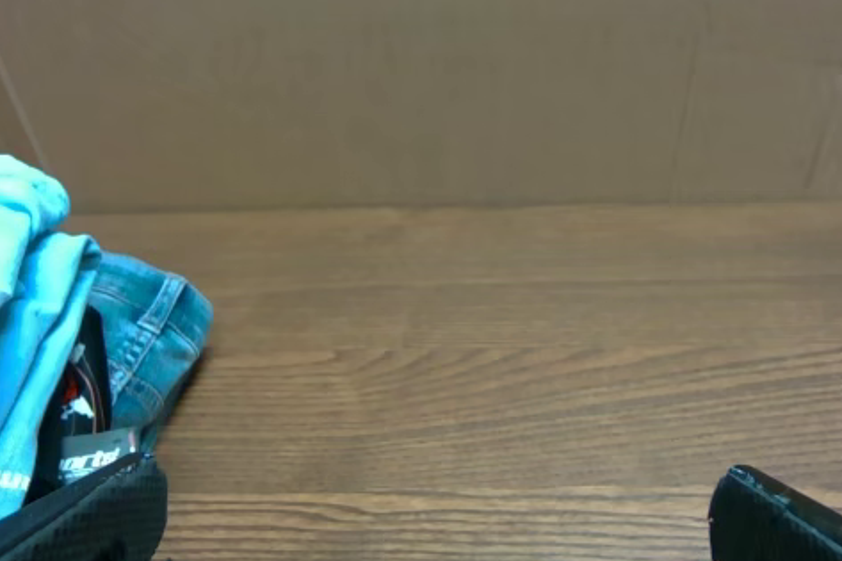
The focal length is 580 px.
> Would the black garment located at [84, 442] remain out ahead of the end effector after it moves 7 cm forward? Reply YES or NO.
YES.
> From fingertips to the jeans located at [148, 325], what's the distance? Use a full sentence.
The jeans located at [148, 325] sits 29.5 cm from the gripper's fingertips.
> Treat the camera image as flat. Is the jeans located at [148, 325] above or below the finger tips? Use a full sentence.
The jeans located at [148, 325] appears above the finger tips in the camera image.
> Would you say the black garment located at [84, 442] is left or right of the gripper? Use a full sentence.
Aligning the TCP with the black garment located at [84, 442] requires a shift to the left.
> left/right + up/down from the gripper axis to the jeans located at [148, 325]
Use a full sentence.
The alignment correction needed for the jeans located at [148, 325] in the gripper frame is 17.1 cm left and 9.7 cm down.
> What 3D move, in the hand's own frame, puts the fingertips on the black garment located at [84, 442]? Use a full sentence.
In the end effector's own frame, reaching the black garment located at [84, 442] takes a move of 15.6 cm left, 10.0 cm down and 12.3 cm forward.
